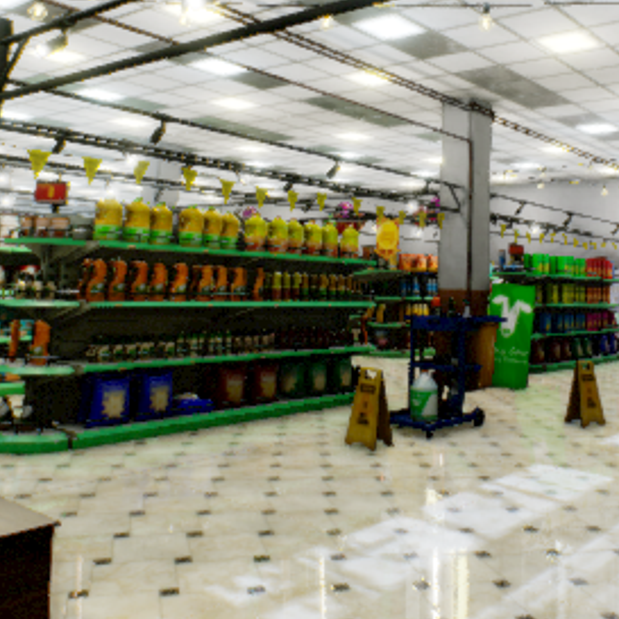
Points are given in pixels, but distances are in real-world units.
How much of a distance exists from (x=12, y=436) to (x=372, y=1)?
576 centimetres

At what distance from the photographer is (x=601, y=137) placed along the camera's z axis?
1496 cm

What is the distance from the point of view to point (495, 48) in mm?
9632

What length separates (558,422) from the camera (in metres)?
9.07

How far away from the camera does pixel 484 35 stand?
911cm

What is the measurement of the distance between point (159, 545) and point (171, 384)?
11.5 ft

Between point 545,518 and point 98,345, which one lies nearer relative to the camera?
point 545,518

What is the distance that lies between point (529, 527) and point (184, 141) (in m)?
15.3

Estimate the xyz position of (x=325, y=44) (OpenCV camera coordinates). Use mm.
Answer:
(221, -3836, 10035)

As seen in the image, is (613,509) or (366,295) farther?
(366,295)

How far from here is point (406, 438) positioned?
26.6ft

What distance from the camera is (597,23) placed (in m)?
8.35

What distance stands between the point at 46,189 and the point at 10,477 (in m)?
2.75

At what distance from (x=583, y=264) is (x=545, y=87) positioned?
5.51 meters

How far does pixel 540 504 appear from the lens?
574 cm

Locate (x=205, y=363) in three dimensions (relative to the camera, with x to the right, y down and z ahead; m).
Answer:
(-1.14, 0.53, 9.01)

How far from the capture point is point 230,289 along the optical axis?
355 inches

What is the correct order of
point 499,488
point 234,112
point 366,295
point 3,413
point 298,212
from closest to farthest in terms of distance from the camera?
point 499,488, point 3,413, point 366,295, point 234,112, point 298,212

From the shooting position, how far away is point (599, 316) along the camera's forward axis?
1634cm

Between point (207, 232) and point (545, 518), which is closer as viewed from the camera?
point (545, 518)

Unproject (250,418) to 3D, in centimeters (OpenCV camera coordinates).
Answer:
(-61, 115, 901)

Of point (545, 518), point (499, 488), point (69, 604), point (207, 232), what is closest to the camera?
point (69, 604)

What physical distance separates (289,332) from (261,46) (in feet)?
13.6
